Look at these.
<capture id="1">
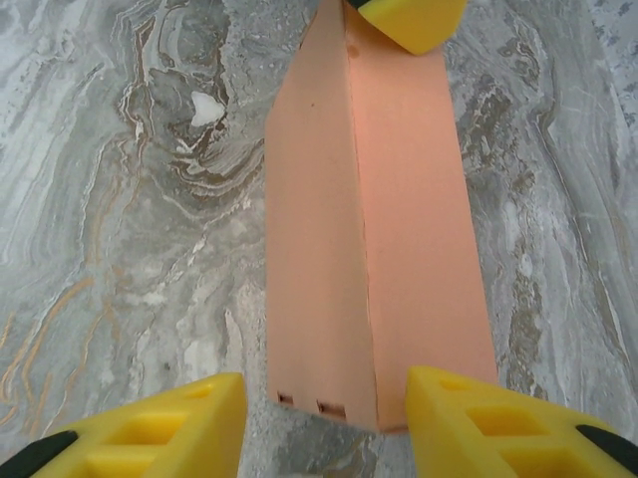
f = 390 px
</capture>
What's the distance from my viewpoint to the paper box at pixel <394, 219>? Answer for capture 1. around 11.0 cm
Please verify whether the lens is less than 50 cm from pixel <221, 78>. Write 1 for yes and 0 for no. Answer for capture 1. 1
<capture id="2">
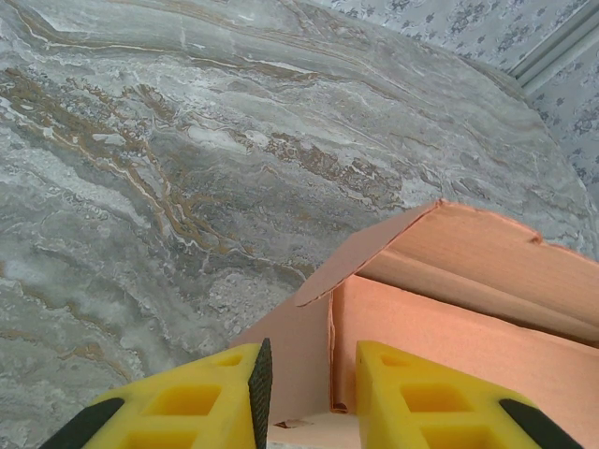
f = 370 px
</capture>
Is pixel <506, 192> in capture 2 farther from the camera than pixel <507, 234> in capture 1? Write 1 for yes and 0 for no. 1
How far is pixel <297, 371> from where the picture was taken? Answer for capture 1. around 14.6 cm
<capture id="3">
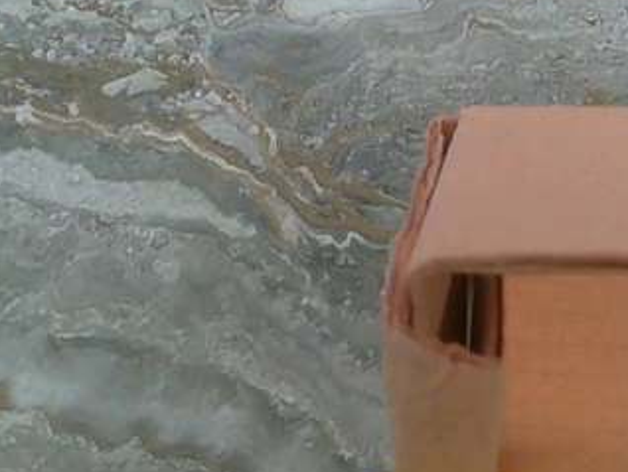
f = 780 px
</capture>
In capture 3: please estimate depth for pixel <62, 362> around 17.9 cm
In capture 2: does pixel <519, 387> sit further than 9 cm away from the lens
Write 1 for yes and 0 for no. 1
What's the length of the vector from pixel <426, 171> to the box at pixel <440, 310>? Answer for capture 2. around 24.1 cm
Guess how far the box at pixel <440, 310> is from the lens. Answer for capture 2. around 11.9 cm
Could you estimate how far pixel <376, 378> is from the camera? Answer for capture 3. around 16.9 cm
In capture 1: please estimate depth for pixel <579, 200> around 32.1 cm
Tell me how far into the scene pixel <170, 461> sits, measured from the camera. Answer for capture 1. around 5.6 cm
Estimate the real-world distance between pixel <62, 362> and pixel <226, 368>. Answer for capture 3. around 3.6 cm
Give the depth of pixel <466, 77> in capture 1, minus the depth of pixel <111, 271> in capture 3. 12.0 cm
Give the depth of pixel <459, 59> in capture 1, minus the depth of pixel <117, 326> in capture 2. 14.8 cm
